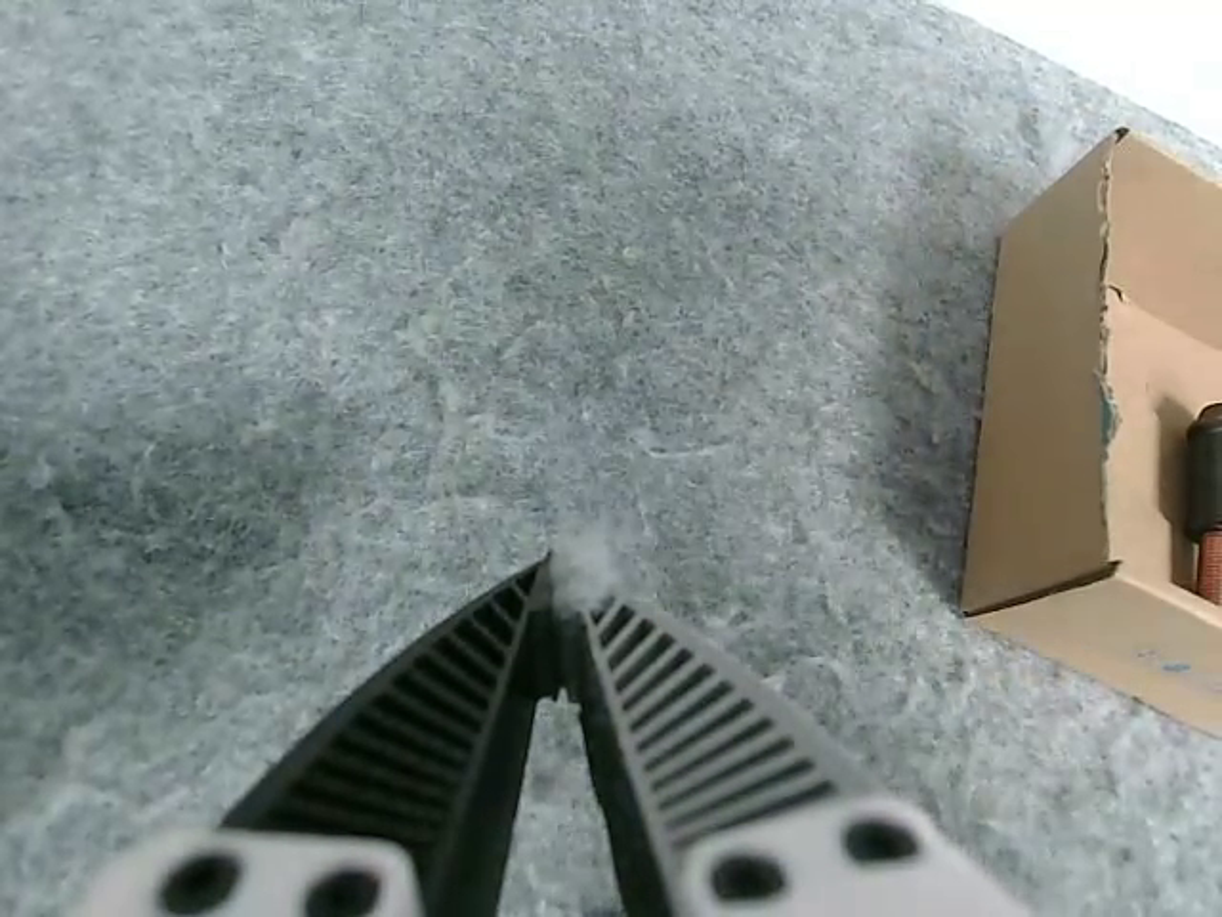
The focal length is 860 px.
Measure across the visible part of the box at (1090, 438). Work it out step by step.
Real size ≈ 15.9 cm
Edges: (1090, 151), (1090, 675)
Size in pixels = 675 − 151 = 524 px
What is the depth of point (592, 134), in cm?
26.5
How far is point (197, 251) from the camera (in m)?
0.21
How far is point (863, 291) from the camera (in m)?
0.28
